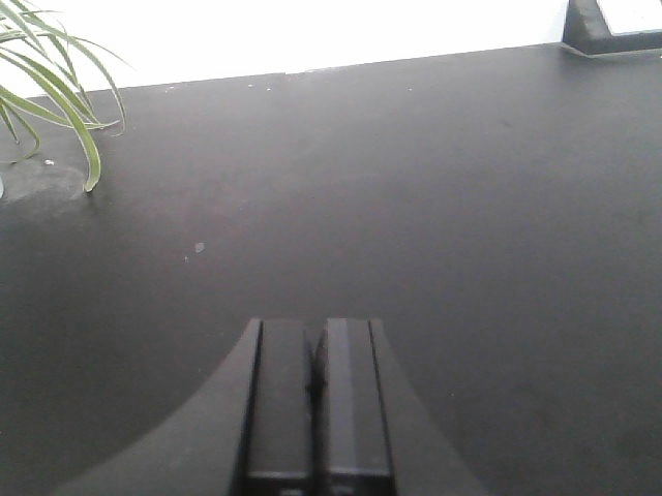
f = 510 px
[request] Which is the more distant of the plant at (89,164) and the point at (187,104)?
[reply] point at (187,104)
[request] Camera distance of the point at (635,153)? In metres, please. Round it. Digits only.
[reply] 0.47
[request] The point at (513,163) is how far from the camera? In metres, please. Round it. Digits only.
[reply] 0.48
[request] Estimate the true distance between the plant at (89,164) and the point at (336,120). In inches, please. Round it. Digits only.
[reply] 11
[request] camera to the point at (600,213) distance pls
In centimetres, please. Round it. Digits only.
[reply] 39
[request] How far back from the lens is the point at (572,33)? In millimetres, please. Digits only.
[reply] 756
